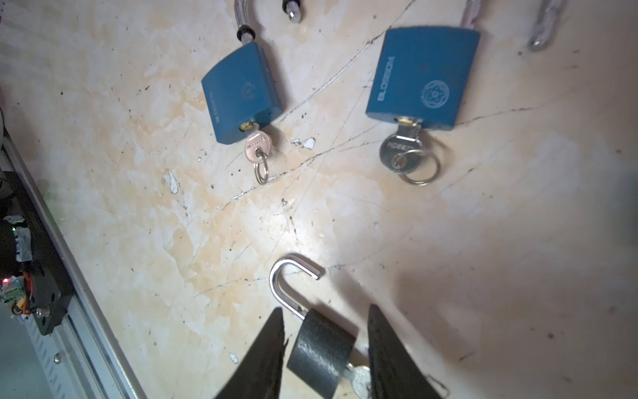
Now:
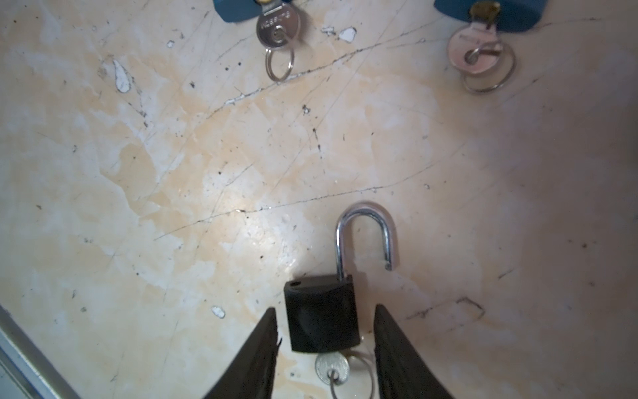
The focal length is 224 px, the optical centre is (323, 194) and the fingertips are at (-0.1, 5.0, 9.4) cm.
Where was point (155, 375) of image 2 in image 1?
out of view
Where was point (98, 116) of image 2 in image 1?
[161, 209]
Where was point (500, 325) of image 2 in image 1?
out of view
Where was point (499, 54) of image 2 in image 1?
[423, 156]
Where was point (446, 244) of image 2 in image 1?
[404, 321]
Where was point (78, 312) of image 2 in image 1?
[152, 345]
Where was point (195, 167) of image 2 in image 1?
[215, 245]
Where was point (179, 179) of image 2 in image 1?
[206, 253]
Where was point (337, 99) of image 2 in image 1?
[305, 193]
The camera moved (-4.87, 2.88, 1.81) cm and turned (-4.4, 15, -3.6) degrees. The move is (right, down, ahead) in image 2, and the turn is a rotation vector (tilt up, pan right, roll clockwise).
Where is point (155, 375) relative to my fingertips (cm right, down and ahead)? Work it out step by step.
Match in image 1: out of view, so can't triangulate
Estimated depth ≈ 12.6 cm
Right of the camera ≈ -9.5 cm
Down from the camera ≈ 9.5 cm
From the fingertips = (right, down, depth) - fingertips = (-9.5, 9.5, 12.6) - (-0.1, 5.0, 9.4) = (-9.4, 4.5, 3.2) cm
Between the fingers? no
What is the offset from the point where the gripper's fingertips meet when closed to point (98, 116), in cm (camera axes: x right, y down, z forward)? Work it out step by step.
Match in image 1: (161, 209)
Lens distortion: small, but non-square pixels can throw off triangulation
Estimated depth ≈ 12.0 cm
Right of the camera ≈ -12.1 cm
Down from the camera ≈ -4.0 cm
From the fingertips = (right, down, depth) - fingertips = (-12.1, -4.0, 12.0) - (-0.1, 5.0, 9.4) = (-12.0, -9.0, 2.6) cm
Between the fingers? no
